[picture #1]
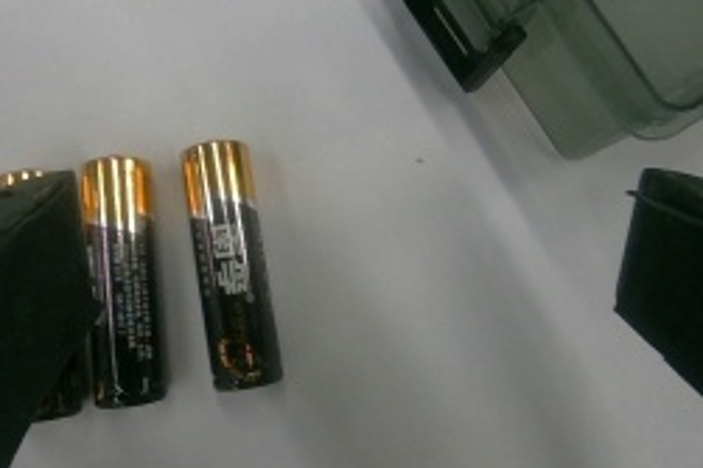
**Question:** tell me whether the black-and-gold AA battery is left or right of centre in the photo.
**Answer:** Left.

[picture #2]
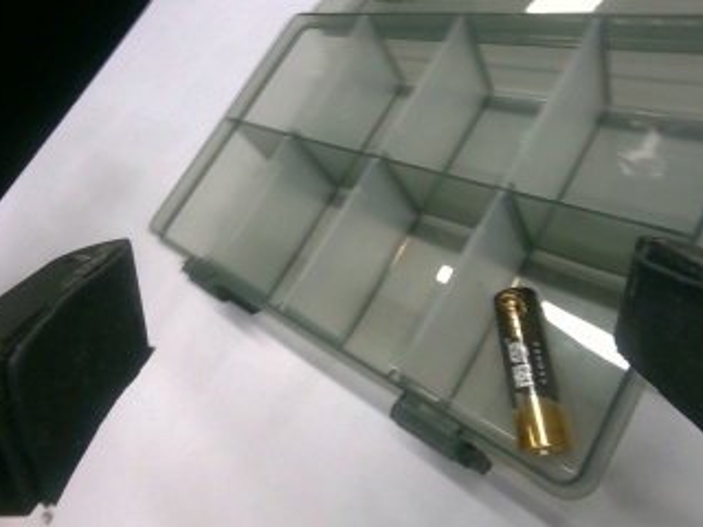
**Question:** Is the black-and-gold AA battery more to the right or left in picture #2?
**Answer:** Right.

